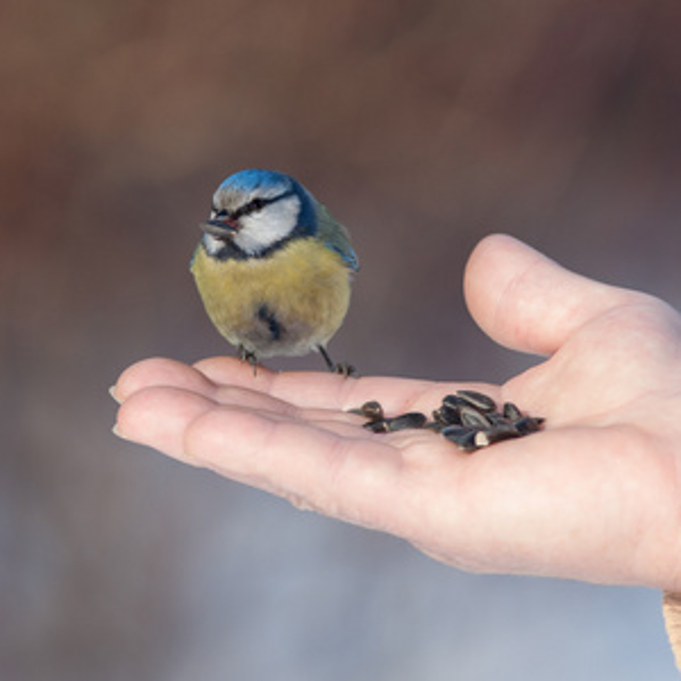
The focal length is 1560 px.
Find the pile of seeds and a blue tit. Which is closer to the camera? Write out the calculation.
Pile of seeds: at (459, 421), depth ≈ 38.2 cm
Blue tit: at (273, 268), depth ≈ 44.3 cm
Depths: 38.2 < 44.3
Answer: pile of seeds
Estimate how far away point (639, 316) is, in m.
0.381
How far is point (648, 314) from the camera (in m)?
0.381
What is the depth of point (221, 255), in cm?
44.6
